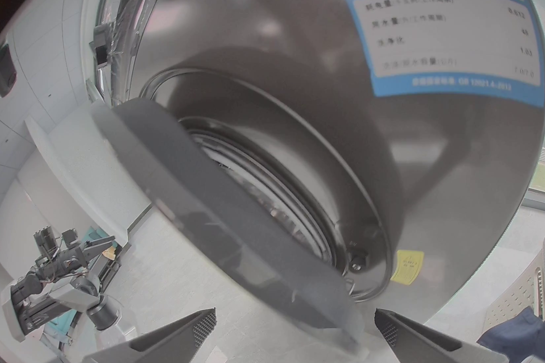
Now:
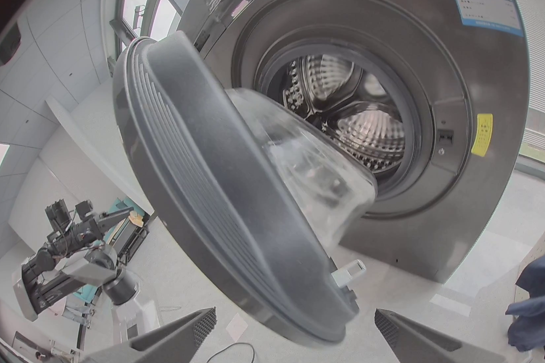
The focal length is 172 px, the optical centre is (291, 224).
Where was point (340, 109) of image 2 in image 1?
hidden
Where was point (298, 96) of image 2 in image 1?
hidden
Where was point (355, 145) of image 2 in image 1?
hidden
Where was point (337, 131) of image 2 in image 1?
hidden
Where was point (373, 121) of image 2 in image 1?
hidden
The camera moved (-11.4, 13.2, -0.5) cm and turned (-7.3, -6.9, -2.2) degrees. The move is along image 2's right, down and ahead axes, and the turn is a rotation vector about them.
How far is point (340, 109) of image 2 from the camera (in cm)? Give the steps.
Match in image 1: hidden, so can't triangulate
Depth ≈ 50.1 cm
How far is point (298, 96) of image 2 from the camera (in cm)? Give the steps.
Match in image 1: hidden, so can't triangulate
Depth ≈ 50.2 cm
